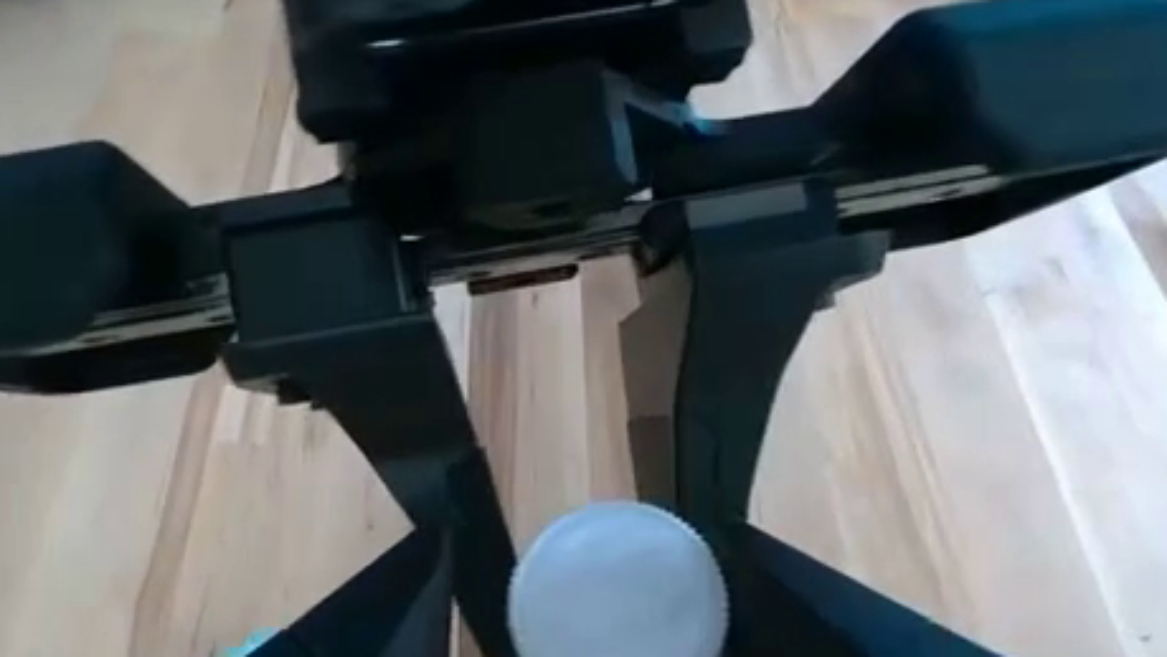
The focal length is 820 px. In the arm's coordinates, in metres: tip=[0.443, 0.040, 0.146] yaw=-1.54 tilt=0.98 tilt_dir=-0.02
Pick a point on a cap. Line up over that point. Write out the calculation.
Cap: at (615, 610)
Going straight down, the gripper lands at: (595, 554)
Offset right in the image ~ 0.001 m
Offset up in the image ~ -0.009 m
Image right, in the arm's axes = (cos(yaw), sin(yaw)) = (cos(-1.54), sin(-1.54)) = (0.031, -1.000)
Image up, in the arm's axes = (-sin(yaw), cos(yaw)) = (1.000, 0.031)
Move = offset right * image right + offset up * image up = 0.001 * (0.031, -1.000) + (-0.009) * (1.000, 0.031) = (-0.009, -0.001) m
Target = tip + move = (0.443, 0.040) + (-0.009, -0.001) = (0.434, 0.039) m
Distance to move = sqrt((-0.009)**2 + (-0.001)**2) = 0.009 m
Lined up before moving (within 0.02 m)? 0.009 < 0.02, so yes
